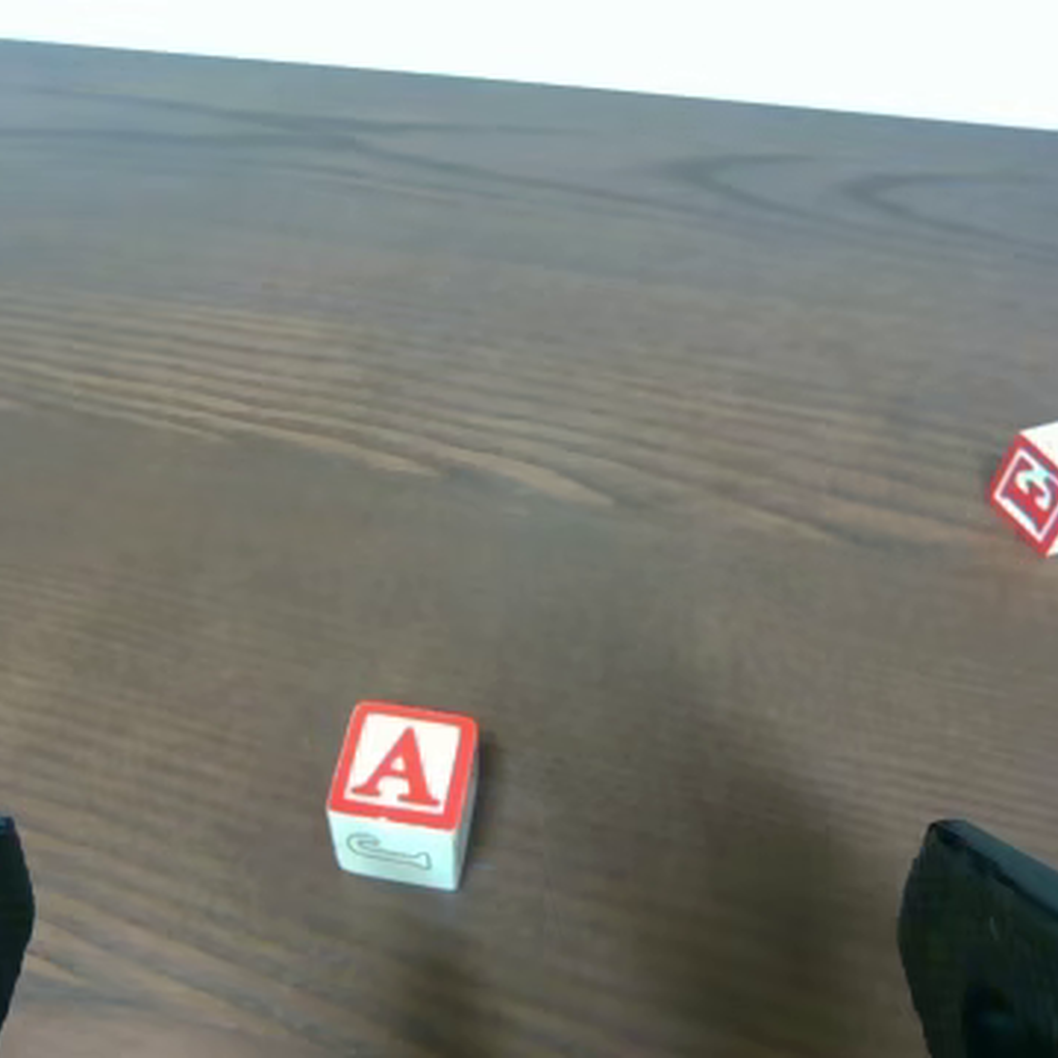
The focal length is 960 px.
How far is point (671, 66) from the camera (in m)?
0.551
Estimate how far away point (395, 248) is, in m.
0.436
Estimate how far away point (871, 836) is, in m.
0.238
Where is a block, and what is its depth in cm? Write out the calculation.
Position in the image: (401, 806)
Edges: (388, 880), (416, 709)
Span in pixels = sqrt((416 - 388)**2 + (880 - 709)**2) = 173 px
Real span ~ 4.1 cm
Depth = focal length * real span / span in pixels = 960 * 4.1 / 173 = 22.8 cm
